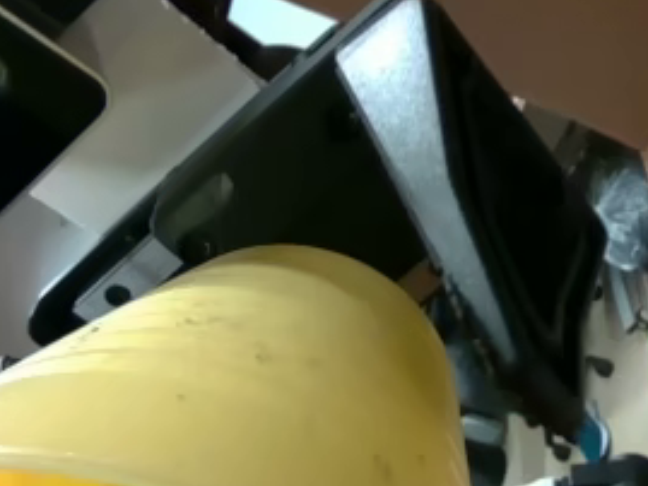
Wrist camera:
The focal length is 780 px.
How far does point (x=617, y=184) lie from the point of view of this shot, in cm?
It's 206.7 cm away.
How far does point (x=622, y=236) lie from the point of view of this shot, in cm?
It's 200.6 cm away.
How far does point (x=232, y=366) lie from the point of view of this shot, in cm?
It's 8.3 cm away.
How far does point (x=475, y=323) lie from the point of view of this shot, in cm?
It's 10.2 cm away.
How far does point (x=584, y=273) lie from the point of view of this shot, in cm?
It's 14.1 cm away.
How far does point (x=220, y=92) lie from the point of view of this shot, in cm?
It's 22.8 cm away.
